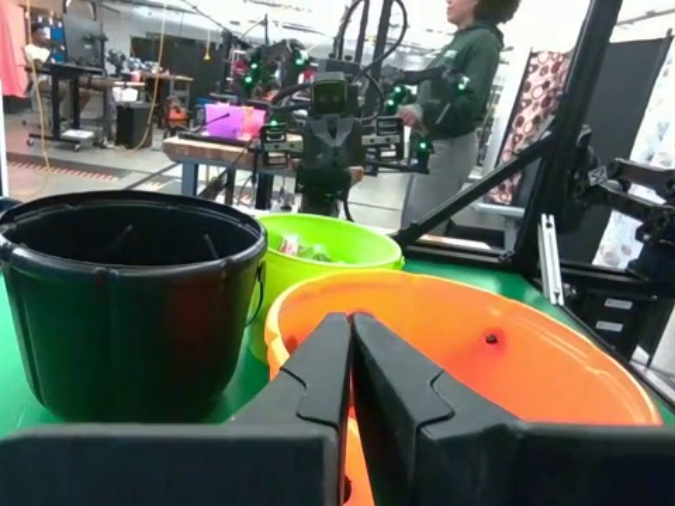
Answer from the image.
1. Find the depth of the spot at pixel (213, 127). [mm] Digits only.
1930
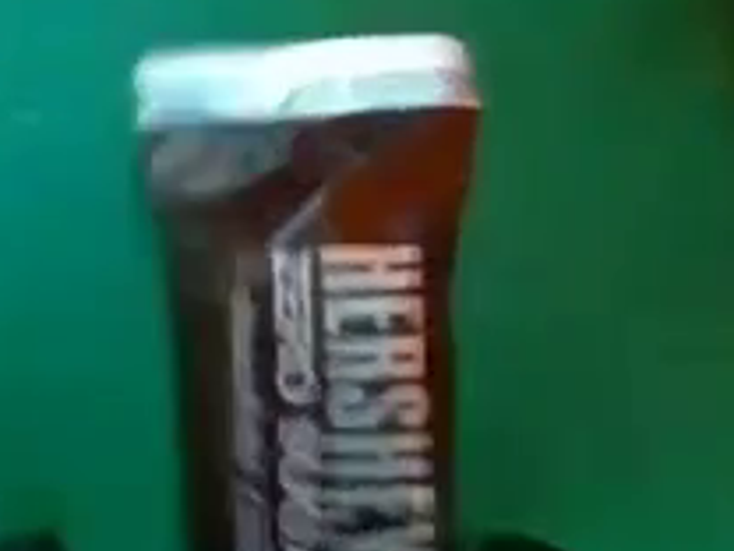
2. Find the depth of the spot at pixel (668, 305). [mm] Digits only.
124
